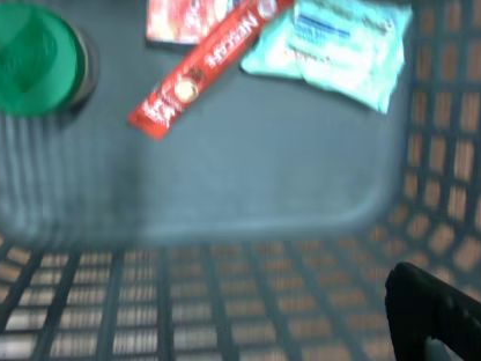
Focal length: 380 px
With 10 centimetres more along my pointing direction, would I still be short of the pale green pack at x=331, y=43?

Yes

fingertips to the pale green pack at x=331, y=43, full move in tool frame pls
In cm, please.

Move 10.7 centimetres to the right, 2.2 centimetres up and 22.3 centimetres forward.

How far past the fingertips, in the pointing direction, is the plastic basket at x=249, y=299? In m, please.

0.119 metres in the pointing direction.

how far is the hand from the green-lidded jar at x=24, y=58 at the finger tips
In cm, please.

It measures 17.9 centimetres.

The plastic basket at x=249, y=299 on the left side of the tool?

No

